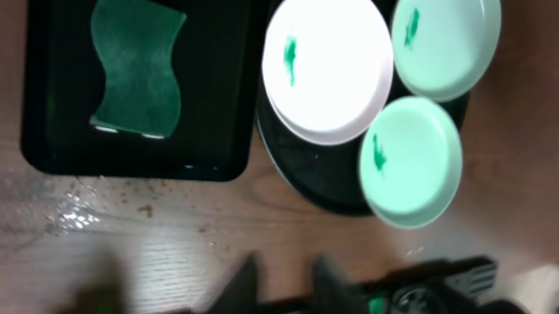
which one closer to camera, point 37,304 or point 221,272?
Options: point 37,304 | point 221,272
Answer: point 37,304
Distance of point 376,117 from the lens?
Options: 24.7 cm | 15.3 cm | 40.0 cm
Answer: 40.0 cm
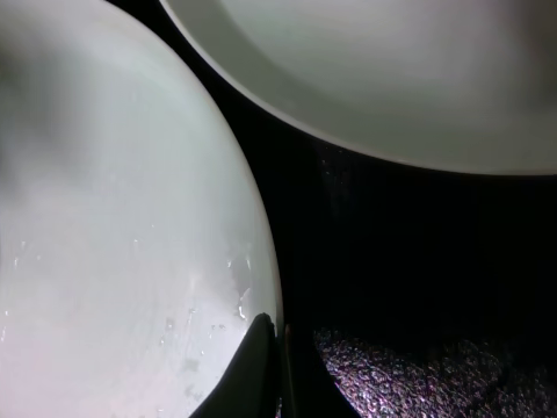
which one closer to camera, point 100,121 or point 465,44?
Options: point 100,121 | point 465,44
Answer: point 465,44
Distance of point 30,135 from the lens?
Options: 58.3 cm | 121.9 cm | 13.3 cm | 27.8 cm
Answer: 13.3 cm
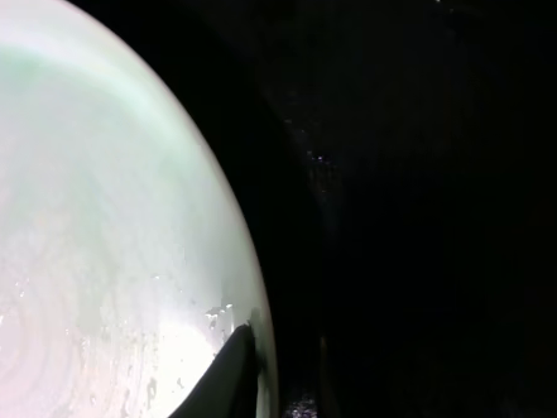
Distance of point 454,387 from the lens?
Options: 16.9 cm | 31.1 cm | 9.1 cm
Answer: 9.1 cm
